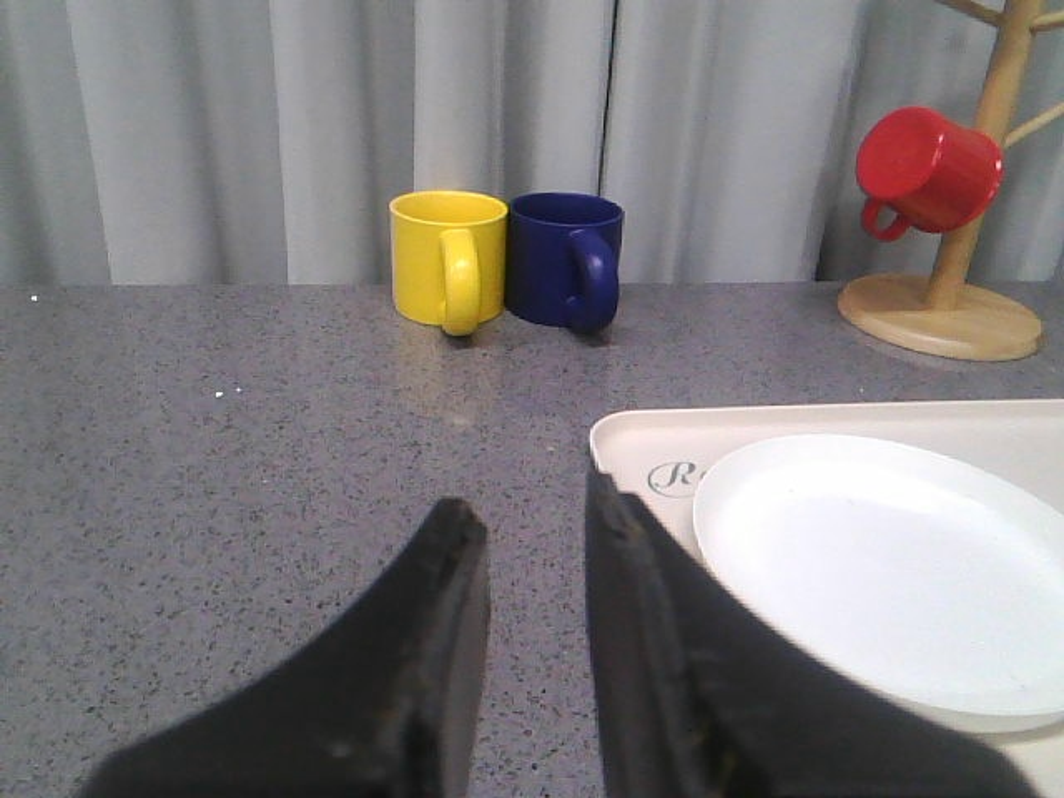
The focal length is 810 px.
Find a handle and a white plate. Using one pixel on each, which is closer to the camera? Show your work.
Handle: pixel (459, 250), depth ≈ 57.1 cm
White plate: pixel (895, 557), depth ≈ 39.7 cm
Depths: 39.7 < 57.1
Closer to the camera: white plate
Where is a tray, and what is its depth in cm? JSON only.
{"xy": [655, 453], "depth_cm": 47.2}
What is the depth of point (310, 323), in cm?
61.4
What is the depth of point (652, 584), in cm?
8.9
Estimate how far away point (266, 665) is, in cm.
32.0
